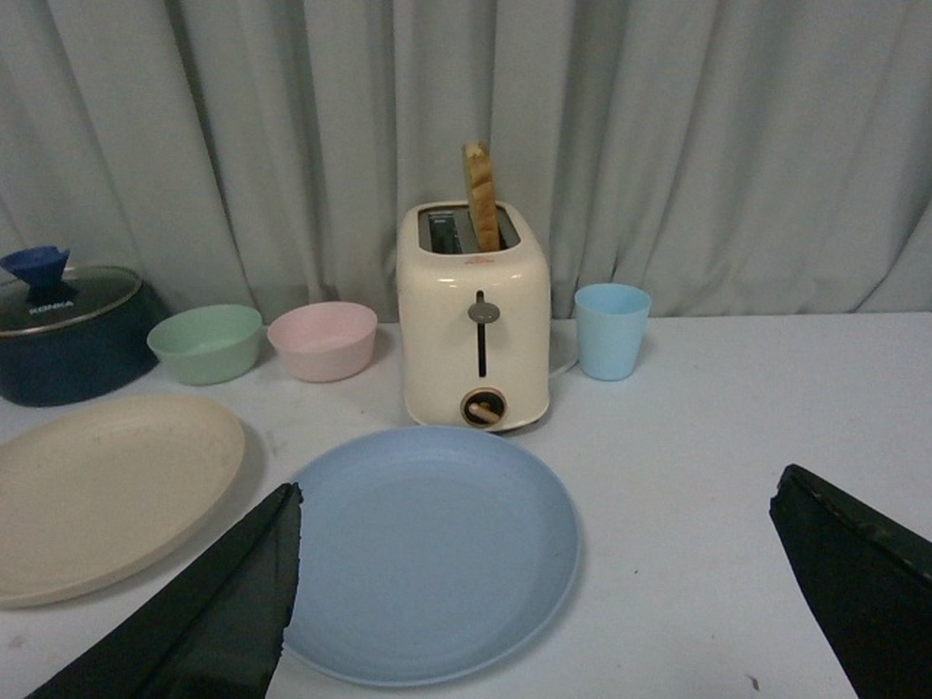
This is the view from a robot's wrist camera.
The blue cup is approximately 0.07 meters in width.
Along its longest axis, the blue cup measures 0.10 meters.
